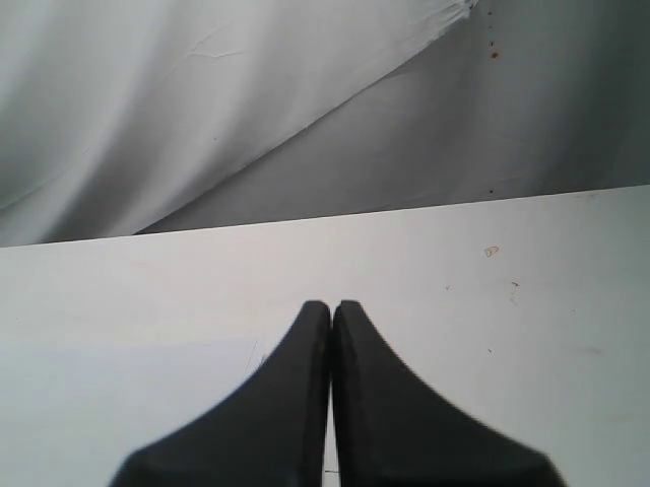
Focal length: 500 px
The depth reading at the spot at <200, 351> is 48.7 cm.
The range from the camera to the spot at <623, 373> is 36.8 cm.
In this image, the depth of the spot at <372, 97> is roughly 91.4 cm.
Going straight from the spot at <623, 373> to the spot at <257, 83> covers 74.9 cm.
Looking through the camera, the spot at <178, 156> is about 101.8 cm away.
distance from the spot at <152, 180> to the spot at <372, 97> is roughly 48.7 cm
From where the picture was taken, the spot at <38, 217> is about 111.4 cm away.
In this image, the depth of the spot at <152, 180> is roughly 105.2 cm.
